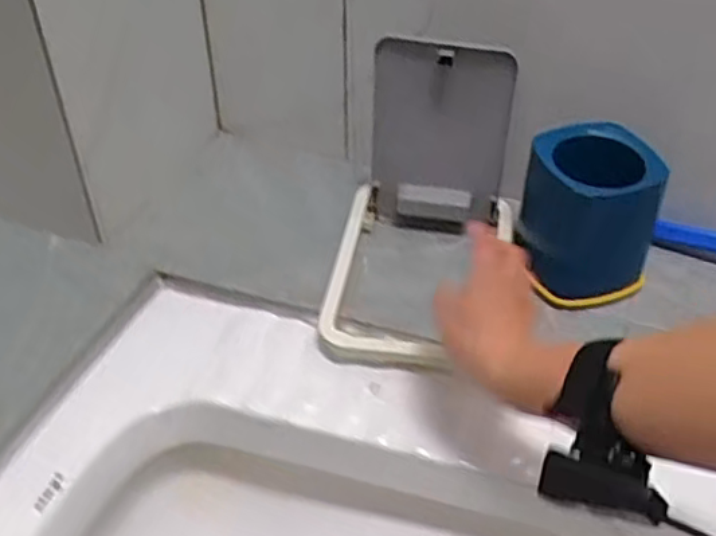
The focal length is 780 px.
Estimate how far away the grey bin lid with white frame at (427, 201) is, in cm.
66.1
